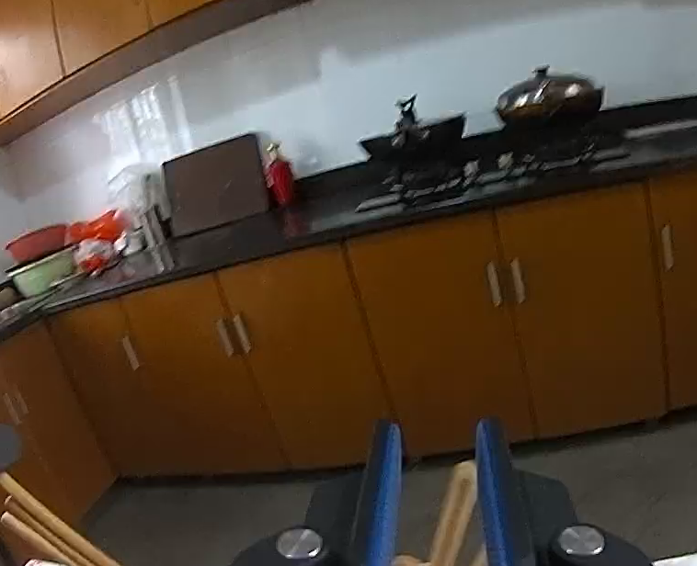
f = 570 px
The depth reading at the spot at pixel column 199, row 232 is 2.03 meters.
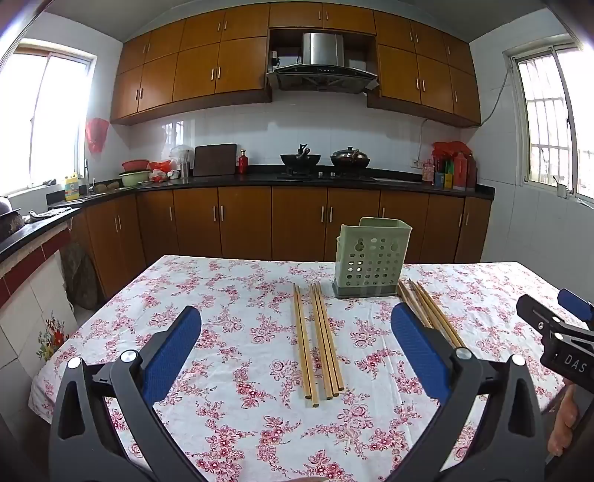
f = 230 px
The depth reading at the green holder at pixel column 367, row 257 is 0.39 meters.
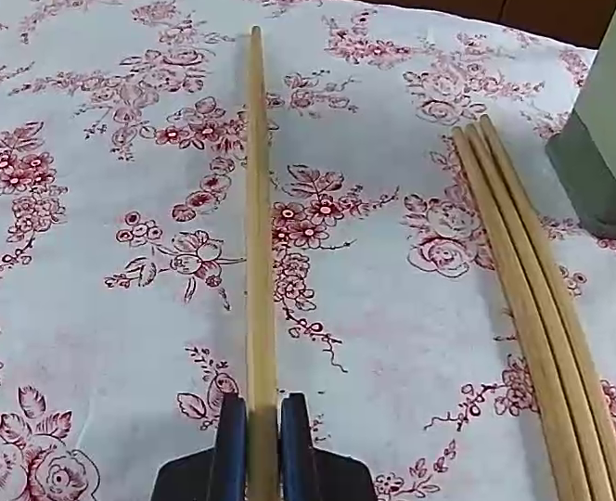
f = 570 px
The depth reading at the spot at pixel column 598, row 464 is 0.13 meters.
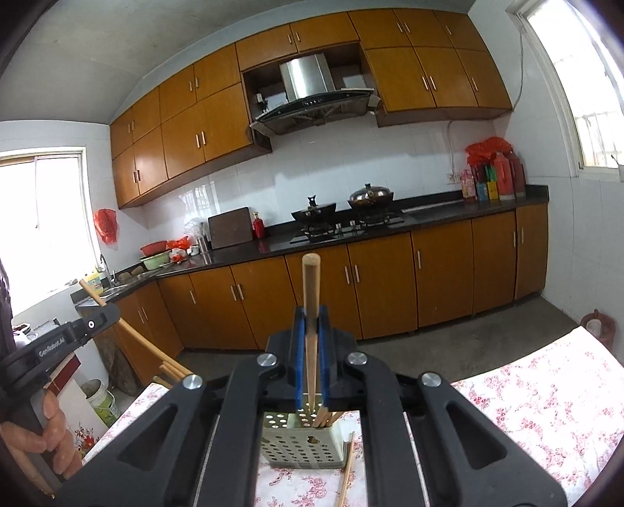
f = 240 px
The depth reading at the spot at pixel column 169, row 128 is 1.50 meters.
